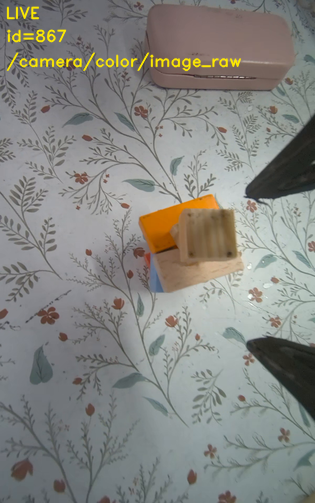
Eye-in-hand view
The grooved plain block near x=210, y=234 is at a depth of 3.9 inches.
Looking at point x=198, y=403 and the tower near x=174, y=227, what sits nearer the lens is the tower near x=174, y=227.
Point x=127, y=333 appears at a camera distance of 6.9 inches.
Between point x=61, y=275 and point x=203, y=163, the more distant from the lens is point x=203, y=163.
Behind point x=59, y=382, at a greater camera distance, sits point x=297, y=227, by 2.2 inches.
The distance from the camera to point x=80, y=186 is 7.3 inches.
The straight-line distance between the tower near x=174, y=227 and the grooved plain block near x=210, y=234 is 1.0 inches.
